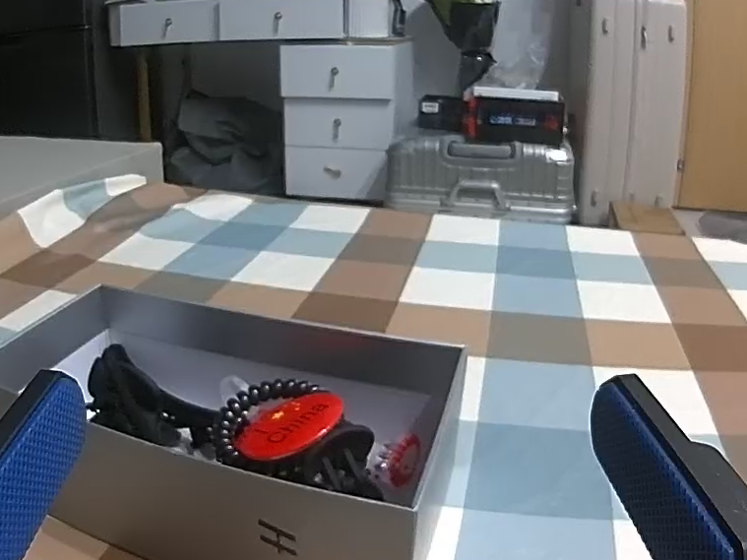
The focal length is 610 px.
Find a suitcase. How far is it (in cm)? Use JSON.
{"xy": [432, 169], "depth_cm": 149.2}
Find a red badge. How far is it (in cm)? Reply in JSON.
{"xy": [284, 427], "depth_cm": 21.2}
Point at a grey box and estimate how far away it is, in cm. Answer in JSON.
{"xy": [279, 542], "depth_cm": 16.5}
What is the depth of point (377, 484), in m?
0.23
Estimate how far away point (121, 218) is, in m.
0.56
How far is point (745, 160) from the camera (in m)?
1.90
